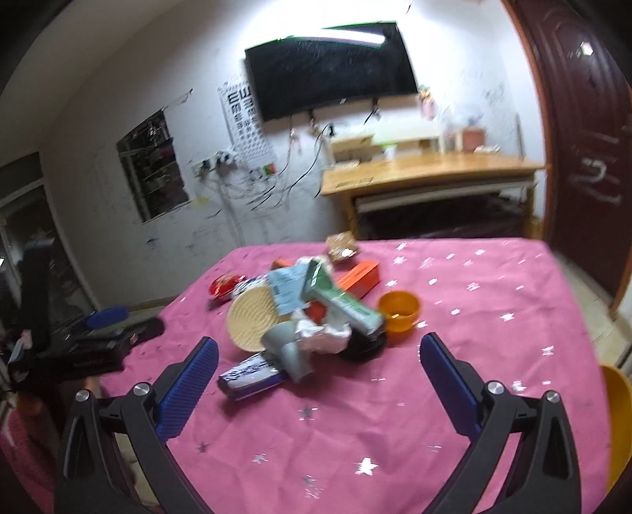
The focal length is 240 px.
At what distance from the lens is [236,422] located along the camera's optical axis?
0.159m

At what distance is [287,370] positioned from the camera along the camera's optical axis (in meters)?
0.183

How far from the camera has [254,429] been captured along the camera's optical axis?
0.152m

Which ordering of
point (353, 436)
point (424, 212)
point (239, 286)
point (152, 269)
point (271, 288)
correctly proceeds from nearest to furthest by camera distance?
point (353, 436) < point (271, 288) < point (239, 286) < point (424, 212) < point (152, 269)

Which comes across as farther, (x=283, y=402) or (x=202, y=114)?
(x=202, y=114)

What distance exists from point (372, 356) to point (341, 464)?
93 mm

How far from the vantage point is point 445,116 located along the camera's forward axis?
1141 mm

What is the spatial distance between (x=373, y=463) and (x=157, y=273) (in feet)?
7.559

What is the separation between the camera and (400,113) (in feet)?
3.969

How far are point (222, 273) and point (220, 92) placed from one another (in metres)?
1.438

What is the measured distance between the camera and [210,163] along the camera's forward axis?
1.399m

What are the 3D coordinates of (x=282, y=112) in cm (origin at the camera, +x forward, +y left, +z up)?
(119.6, 20.2, 91.9)

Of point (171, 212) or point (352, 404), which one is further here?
point (171, 212)

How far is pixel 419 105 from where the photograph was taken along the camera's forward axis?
1.163m

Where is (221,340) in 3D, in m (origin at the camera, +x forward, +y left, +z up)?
(0.256, 0.110, -0.081)

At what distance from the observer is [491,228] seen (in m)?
0.908

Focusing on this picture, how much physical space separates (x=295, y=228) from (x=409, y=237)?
0.865m

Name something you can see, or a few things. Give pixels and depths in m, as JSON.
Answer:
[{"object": "grey paper cup", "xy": [290, 348], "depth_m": 0.187}, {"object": "blue-labelled wrapper", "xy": [249, 374], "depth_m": 0.178}, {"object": "orange bowl", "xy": [399, 310], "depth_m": 0.223}, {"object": "orange carton", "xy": [362, 277], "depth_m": 0.252}, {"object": "tabletop", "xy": [494, 301], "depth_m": 0.194}]
